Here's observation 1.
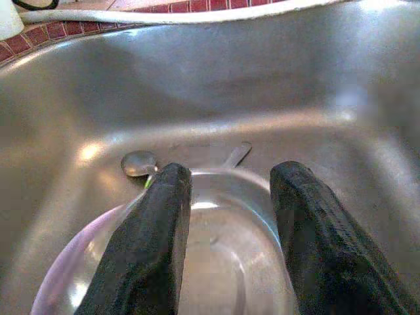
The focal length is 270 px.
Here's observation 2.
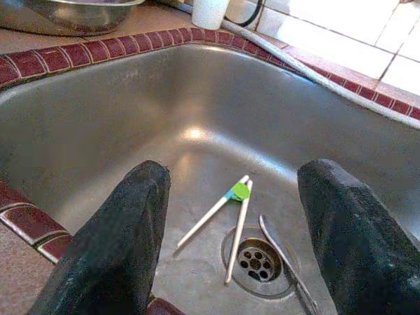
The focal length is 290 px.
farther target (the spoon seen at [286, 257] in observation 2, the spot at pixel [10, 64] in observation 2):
the spoon seen at [286, 257] in observation 2
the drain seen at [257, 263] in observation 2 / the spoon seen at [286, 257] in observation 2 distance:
3.3 cm
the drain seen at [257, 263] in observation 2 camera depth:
31.2 cm
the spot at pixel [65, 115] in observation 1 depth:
30.0 cm
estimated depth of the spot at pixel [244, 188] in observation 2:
37.0 cm
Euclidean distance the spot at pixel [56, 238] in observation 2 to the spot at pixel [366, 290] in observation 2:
9.2 cm
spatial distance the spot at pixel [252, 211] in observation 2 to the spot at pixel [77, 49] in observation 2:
25.8 cm
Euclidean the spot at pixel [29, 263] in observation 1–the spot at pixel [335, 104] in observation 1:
35.4 cm
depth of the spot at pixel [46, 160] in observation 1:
29.3 cm
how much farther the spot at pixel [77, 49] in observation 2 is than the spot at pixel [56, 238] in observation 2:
12.6 cm
